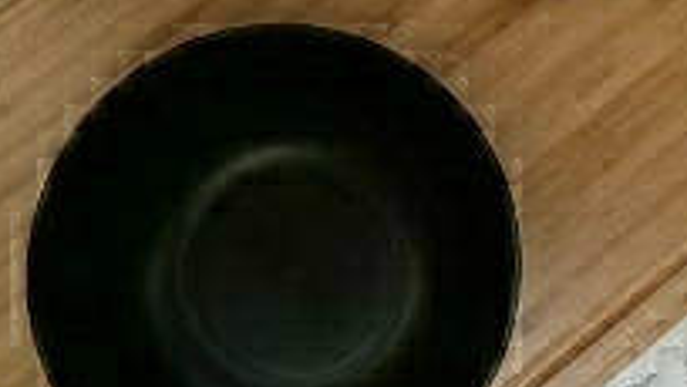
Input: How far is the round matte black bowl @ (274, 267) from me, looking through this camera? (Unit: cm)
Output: around 41.6 cm
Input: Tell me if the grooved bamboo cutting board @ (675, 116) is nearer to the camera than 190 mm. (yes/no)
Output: no
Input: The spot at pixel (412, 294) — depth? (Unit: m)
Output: around 0.410 m
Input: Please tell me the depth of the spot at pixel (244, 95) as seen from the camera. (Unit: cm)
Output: around 40.2 cm
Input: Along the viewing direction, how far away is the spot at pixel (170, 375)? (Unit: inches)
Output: around 15.7 in
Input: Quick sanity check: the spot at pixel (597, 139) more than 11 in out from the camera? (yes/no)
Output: yes
